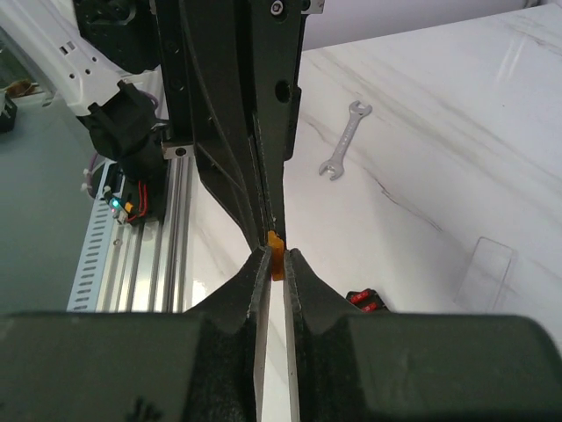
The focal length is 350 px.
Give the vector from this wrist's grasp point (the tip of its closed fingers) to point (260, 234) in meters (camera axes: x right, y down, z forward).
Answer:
(-0.005, -0.008, 0.009)

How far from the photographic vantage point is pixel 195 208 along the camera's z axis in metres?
0.51

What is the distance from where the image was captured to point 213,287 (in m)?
0.43

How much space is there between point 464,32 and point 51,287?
83.1cm

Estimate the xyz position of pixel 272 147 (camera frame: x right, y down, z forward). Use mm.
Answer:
(-5, -30, 158)

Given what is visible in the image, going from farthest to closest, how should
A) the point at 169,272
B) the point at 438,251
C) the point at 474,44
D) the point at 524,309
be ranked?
1. the point at 474,44
2. the point at 169,272
3. the point at 438,251
4. the point at 524,309

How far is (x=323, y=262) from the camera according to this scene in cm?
42.9

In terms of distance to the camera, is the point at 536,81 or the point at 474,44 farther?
the point at 474,44

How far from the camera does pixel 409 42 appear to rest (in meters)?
0.67

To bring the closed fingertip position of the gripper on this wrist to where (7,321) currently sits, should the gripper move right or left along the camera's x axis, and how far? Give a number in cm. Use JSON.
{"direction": "left", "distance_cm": 2.1}

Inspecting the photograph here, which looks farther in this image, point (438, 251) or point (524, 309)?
point (438, 251)

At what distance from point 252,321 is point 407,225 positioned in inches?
15.73

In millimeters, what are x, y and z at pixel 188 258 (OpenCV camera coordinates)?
(-128, 61, 462)

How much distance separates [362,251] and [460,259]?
114mm

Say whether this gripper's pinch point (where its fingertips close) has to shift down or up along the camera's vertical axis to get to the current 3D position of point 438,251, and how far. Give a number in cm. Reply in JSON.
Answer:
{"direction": "down", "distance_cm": 2.8}

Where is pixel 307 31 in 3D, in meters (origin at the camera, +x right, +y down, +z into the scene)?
(0.050, -0.378, 0.712)

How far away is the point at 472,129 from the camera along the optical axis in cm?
51.8

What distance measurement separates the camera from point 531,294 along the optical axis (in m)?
0.37

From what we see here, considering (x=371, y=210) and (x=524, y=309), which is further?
(x=371, y=210)

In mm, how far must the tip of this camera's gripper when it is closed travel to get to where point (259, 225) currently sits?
16

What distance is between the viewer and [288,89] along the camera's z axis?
0.535ft

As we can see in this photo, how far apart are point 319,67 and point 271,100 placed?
0.57 meters

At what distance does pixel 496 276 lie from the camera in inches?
15.24

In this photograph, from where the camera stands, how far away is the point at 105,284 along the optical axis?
452 mm

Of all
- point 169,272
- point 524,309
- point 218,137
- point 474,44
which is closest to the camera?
point 218,137

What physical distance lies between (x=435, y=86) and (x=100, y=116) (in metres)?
0.53

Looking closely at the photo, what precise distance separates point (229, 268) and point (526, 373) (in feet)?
1.40
